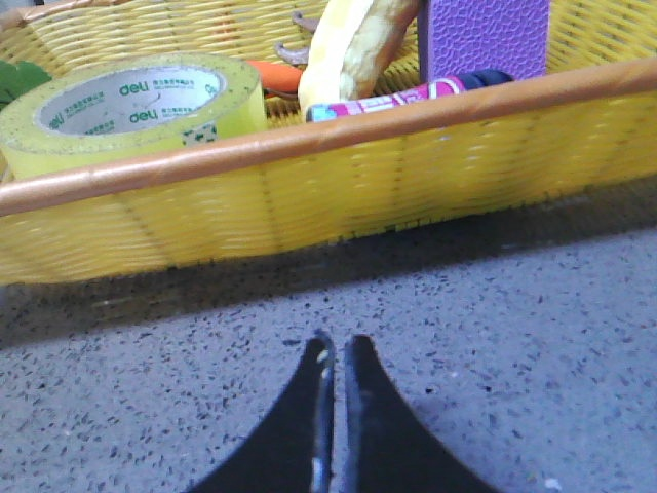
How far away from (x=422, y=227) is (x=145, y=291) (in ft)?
0.388

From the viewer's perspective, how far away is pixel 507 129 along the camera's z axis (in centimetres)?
15.7

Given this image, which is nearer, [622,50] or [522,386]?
[522,386]

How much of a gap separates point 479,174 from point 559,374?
0.070 m

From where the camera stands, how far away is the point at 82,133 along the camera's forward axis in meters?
0.247

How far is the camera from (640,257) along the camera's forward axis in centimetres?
19.2

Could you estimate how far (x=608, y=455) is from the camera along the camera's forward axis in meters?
0.135

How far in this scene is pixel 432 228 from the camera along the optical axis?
218 mm

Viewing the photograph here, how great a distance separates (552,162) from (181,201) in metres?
0.130

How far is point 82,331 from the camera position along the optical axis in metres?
0.189

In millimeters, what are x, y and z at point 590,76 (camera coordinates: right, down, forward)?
(75, -46, 148)

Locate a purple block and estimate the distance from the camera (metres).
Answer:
(482, 35), 0.268 metres

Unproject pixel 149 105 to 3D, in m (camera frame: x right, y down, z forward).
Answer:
(-0.096, -0.068, 0.265)

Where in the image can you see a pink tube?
[395,100]

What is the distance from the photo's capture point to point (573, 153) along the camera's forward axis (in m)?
0.179

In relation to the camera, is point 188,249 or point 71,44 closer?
point 188,249

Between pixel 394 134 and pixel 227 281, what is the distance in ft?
0.314

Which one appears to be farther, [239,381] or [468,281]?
[468,281]

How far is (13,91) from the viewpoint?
0.281m
